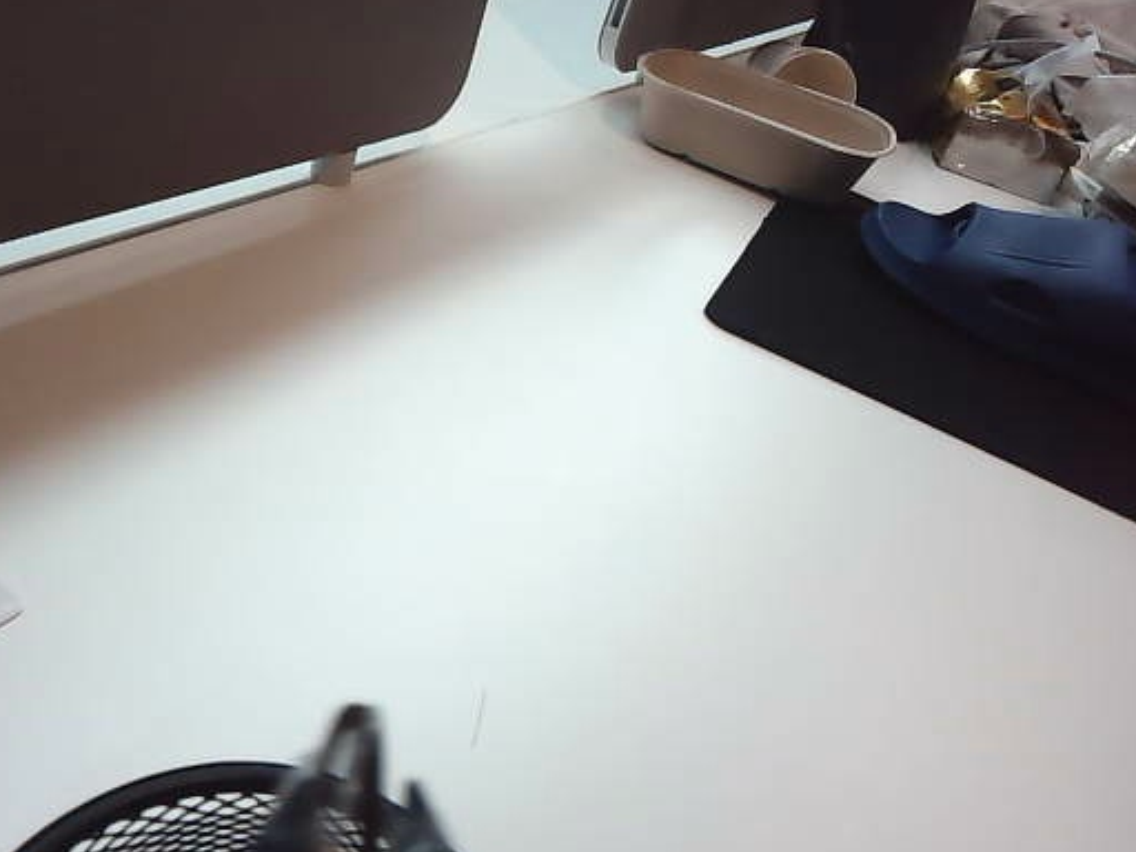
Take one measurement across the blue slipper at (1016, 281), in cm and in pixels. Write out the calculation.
Real size ≈ 8.7 cm
Edge pixels: (990, 343), (1043, 218)
Size in pixels = √((1043 − 990)² + (343 − 218)²) = 136 px
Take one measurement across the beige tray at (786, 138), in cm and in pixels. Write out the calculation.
Real size ≈ 16.4 cm
Edge pixels: (642, 88), (866, 166)
Size in pixels = √((866 − 642)² + (166 − 88)²) = 237 px
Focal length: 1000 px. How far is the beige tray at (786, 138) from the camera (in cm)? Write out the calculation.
Depth = focal length × real size ÷ size in pixels = 1000 × 16.4 ÷ 237 = 69.2 cm
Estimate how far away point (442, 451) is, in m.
0.410
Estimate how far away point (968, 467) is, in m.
0.503
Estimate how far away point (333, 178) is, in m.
0.572
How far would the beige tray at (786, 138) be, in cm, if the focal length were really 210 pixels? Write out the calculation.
Depth = focal length × real size ÷ size in pixels = 210 × 16.4 ÷ 237 = 14.5 cm
